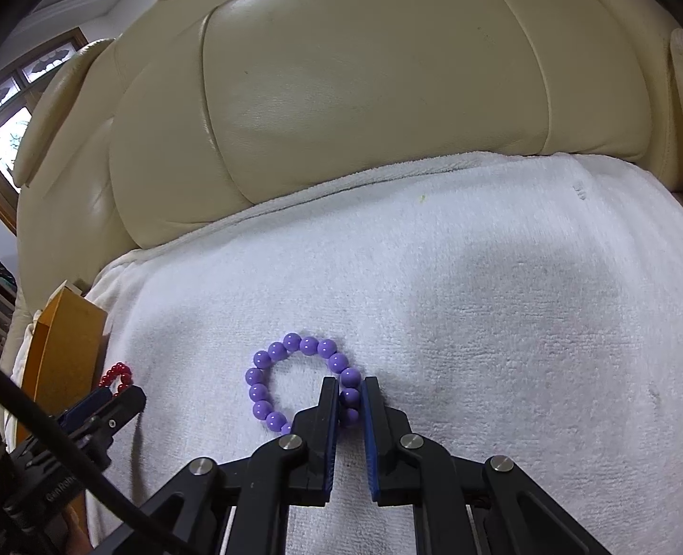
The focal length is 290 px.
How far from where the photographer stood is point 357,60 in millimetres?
177

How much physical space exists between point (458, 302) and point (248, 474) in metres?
0.12

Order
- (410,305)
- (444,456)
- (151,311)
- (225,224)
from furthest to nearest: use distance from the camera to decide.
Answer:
(225,224), (151,311), (410,305), (444,456)

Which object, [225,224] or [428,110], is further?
[225,224]

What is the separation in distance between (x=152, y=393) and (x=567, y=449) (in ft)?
0.78

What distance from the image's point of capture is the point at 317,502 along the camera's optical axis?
5.8 centimetres

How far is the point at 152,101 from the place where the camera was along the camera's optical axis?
0.23 m

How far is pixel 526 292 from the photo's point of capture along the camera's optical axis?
0.12 meters

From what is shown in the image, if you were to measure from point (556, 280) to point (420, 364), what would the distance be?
0.08 m

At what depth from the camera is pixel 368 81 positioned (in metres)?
0.18

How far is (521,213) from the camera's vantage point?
15.2cm

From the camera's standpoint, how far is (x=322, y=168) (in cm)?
22.4

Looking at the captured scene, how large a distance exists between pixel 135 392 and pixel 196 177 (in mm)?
195

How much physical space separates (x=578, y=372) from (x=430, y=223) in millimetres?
119

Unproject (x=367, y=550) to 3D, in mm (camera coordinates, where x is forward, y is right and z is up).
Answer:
(75, 10, -105)

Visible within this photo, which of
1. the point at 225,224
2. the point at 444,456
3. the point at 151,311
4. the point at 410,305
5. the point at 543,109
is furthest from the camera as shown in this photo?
the point at 225,224

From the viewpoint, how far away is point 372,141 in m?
0.21

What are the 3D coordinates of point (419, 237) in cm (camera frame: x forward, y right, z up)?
(16.6, 4.5, 2.4)

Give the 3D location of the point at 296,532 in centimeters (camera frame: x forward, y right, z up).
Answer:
(8.6, -2.0, -10.5)

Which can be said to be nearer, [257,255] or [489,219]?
[489,219]

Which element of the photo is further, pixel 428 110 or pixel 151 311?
pixel 151 311

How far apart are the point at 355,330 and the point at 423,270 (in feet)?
0.16

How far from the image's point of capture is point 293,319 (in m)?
0.16
